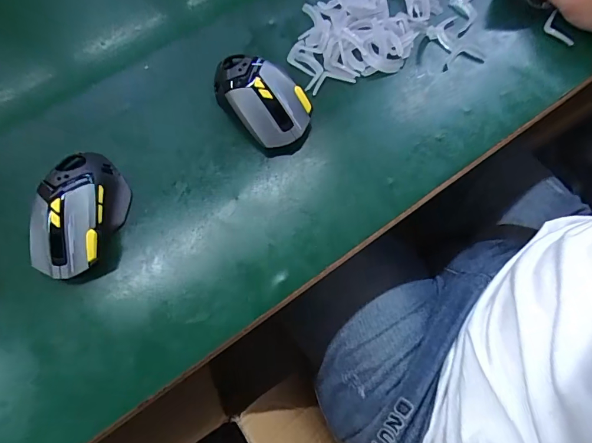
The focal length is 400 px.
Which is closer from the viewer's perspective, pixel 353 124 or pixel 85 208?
pixel 85 208

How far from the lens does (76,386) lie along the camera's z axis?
0.325 m

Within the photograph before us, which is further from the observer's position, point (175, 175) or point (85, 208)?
point (175, 175)

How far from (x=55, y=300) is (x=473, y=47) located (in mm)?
478

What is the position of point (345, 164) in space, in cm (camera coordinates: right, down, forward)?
(4.9, -5.7, 39.5)

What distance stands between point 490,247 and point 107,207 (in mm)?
410

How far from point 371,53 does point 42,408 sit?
1.448 feet

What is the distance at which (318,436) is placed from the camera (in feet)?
1.605

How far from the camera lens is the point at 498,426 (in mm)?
321

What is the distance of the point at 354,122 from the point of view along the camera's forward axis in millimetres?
410

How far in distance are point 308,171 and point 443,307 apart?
0.207 metres

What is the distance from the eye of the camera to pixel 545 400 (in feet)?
0.925

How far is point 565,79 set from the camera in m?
0.411

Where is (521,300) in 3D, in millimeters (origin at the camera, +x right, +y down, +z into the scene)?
(197, 69, 347)

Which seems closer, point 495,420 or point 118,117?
point 495,420

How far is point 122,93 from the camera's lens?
411 millimetres

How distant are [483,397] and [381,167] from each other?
0.224m

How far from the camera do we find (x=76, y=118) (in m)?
0.399

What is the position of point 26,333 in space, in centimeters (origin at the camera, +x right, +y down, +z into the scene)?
(-22.6, 9.4, 33.4)

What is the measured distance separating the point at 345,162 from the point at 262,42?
15.9 centimetres

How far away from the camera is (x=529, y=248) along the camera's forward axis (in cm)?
39.5
